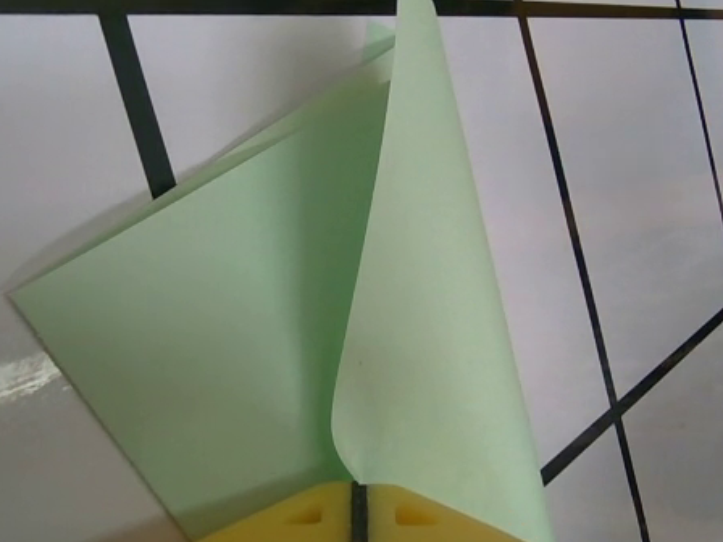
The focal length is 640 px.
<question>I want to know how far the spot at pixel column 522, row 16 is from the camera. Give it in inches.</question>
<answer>I'd say 5.9 in.</answer>
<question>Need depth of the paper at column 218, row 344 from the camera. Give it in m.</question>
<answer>It's 0.088 m away.</answer>
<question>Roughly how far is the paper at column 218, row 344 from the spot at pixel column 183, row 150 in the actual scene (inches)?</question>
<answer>About 1.1 in.</answer>
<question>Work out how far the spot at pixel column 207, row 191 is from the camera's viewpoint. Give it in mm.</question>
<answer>The camera is 90 mm from the spot at pixel column 207, row 191.</answer>
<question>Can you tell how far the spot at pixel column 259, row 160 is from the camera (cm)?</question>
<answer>The spot at pixel column 259, row 160 sits about 9.6 cm away.</answer>
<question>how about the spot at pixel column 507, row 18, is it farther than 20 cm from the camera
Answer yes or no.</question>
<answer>No</answer>
